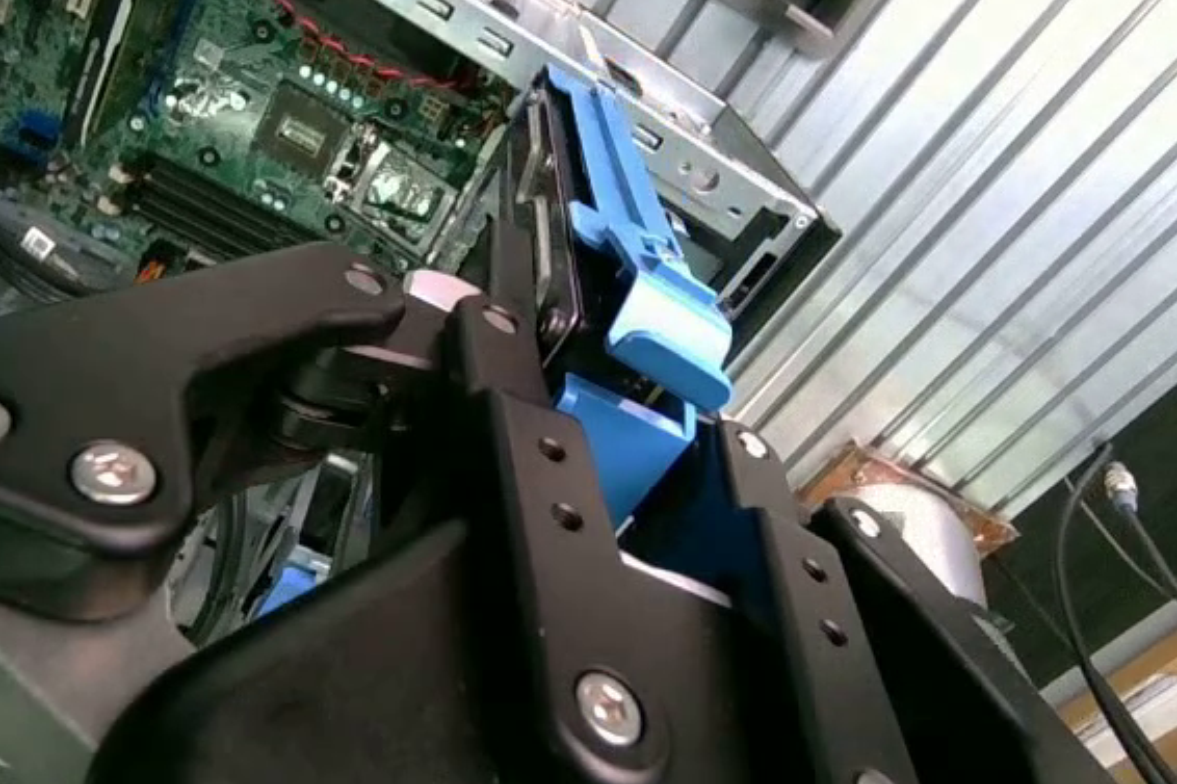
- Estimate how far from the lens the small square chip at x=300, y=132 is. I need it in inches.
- around 17.1 in
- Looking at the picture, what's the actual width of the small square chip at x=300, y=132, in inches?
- around 1.6 in
